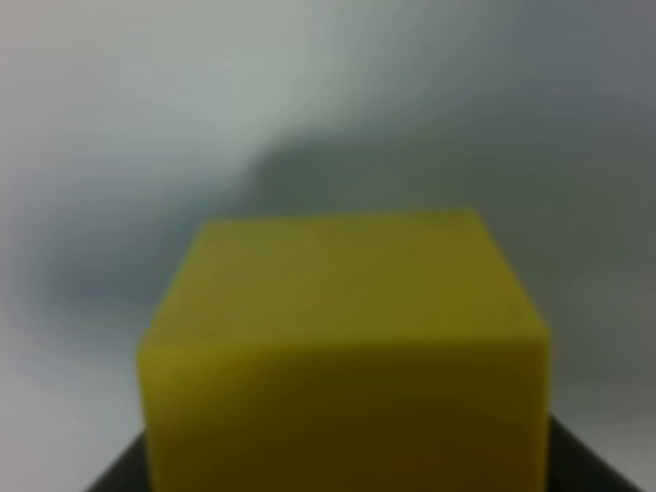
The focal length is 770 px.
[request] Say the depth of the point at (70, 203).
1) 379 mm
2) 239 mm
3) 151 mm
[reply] 3
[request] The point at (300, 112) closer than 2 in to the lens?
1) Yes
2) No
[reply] 2
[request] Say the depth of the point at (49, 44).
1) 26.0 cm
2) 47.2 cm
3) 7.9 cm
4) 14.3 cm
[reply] 4
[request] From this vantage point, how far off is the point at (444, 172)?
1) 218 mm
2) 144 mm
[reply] 2
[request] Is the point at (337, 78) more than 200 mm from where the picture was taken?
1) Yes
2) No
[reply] 2
